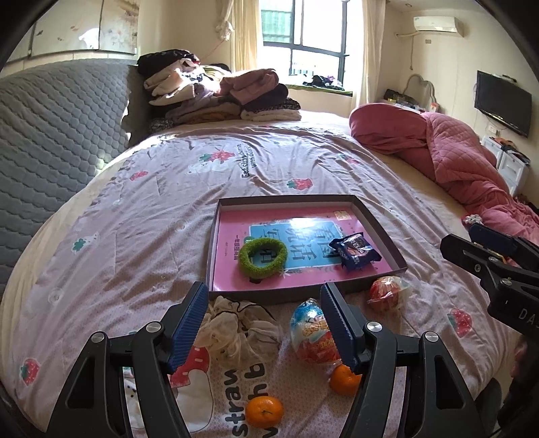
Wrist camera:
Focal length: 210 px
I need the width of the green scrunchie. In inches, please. 2.8 inches
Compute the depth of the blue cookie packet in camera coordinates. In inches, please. 11.8 inches
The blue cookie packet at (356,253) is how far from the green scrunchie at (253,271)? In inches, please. 6.3 inches
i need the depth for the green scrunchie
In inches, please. 11.3 inches
